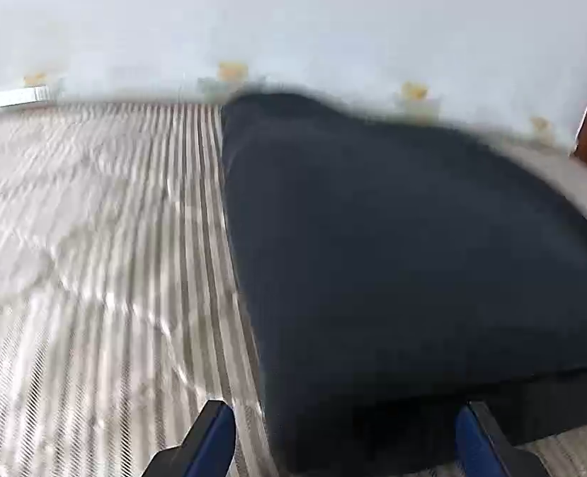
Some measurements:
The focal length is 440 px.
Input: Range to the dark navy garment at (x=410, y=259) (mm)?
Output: 175 millimetres
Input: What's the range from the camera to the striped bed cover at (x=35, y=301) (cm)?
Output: 22.6 centimetres
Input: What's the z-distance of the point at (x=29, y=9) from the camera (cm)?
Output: 41.3 centimetres
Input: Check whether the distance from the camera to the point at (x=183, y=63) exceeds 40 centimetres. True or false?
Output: True
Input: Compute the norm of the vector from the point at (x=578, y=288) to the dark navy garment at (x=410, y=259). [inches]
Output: 3.6 inches
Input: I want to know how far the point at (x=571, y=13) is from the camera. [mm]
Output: 553 millimetres
